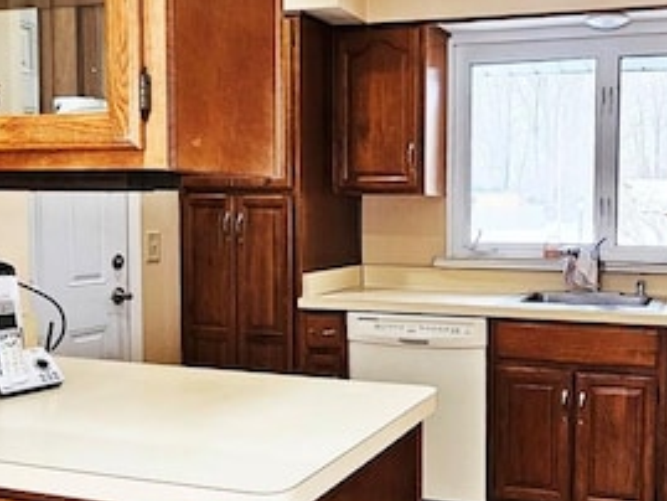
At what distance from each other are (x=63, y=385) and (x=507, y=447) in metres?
1.85

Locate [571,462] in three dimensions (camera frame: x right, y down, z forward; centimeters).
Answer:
(92, 82, 293)

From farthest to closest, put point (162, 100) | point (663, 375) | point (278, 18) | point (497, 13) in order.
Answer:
point (497, 13), point (663, 375), point (278, 18), point (162, 100)

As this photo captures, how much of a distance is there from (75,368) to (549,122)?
7.97 ft

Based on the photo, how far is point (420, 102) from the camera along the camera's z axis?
3.44 meters

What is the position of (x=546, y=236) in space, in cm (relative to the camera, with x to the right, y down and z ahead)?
(100, -6, 359)

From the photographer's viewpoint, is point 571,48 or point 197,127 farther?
point 571,48

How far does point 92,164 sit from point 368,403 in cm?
66

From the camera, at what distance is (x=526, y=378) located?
9.83 feet

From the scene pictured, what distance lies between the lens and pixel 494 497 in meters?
3.09

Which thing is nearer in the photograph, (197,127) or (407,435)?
(197,127)

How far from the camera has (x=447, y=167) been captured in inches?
147

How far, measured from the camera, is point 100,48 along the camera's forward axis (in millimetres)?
1302

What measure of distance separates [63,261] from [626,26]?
2.63 metres

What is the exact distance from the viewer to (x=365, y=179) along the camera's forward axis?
3587 mm

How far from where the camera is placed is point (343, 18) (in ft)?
11.5

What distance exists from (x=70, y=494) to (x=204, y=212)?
8.16ft

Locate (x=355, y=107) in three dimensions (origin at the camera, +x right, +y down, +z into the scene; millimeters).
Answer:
(113, -639, 3574)

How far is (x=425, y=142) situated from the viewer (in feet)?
11.5

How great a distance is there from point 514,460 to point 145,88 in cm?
232

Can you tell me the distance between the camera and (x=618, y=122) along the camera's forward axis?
3.41m

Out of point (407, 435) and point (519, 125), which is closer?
point (407, 435)

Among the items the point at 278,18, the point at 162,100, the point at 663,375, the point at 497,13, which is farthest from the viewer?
the point at 497,13
